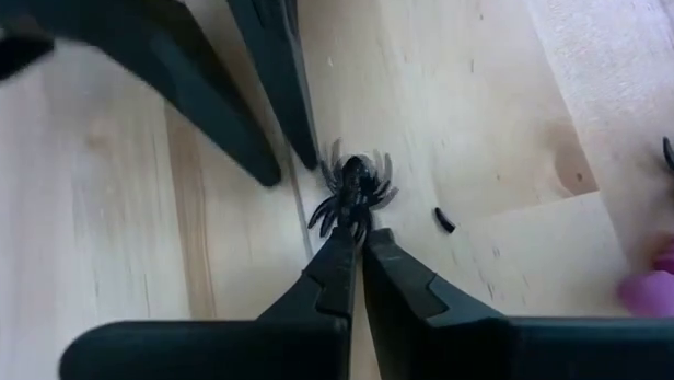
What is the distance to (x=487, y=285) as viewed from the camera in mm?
103

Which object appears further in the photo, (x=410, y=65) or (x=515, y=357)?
(x=410, y=65)

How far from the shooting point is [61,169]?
13.8 cm

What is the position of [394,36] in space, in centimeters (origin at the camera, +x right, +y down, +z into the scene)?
(2.0, -5.2, 12.1)

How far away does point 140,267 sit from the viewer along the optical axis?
0.407ft

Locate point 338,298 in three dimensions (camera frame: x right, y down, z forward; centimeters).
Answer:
(0.0, 2.0, 6.6)

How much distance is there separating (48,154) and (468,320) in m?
0.165

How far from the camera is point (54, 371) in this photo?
0.123 m

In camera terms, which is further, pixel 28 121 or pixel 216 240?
pixel 28 121

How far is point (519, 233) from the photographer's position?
0.104 m

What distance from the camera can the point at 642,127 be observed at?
10.2 centimetres

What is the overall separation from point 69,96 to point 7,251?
0.216ft

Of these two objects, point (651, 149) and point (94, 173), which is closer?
point (651, 149)

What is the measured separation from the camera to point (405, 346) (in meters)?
0.068

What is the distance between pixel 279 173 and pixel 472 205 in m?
0.059

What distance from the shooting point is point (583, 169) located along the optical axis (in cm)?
10.3

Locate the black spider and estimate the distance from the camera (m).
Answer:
(355, 191), 0.111 m

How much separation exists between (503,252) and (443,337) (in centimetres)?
6.0
